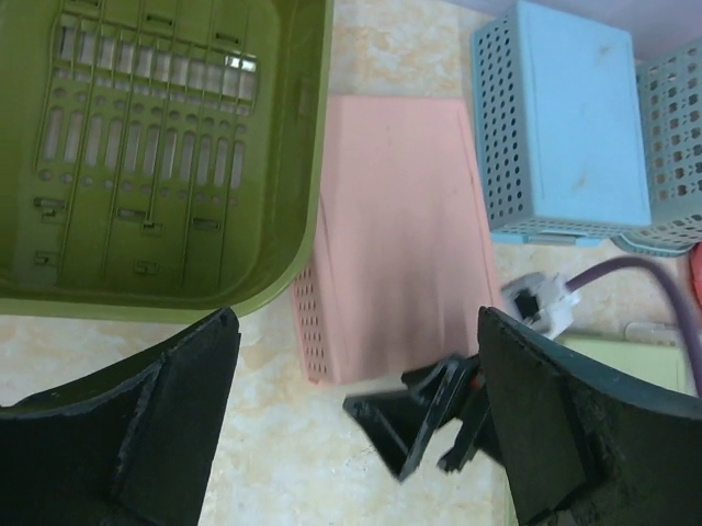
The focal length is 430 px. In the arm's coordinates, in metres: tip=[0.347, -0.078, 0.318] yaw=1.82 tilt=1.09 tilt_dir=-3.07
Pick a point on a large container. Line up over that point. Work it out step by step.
Large container: pixel (161, 134)
Where the gripper would land: (263, 336)
Error right in the picture ~ -0.106 m
Error up in the picture ~ 0.185 m
Picture right, in the arm's axes = (cos(yaw), sin(yaw)) = (cos(1.82), sin(1.82)) = (-0.247, 0.969)
Picture up, in the arm's axes = (-sin(yaw), cos(yaw)) = (-0.969, -0.247)
Move = error right * picture right + error up * picture up = -0.106 * (-0.247, 0.969) + 0.185 * (-0.969, -0.247) = (-0.153, -0.148) m
New position = tip + move = (0.347, -0.078) + (-0.153, -0.148) = (0.194, -0.226) m
Distance to move = sqrt((-0.153)**2 + (-0.148)**2) = 0.213 m
Lined up to begin with (within 0.02 m)? 0.213 >= 0.02, so no
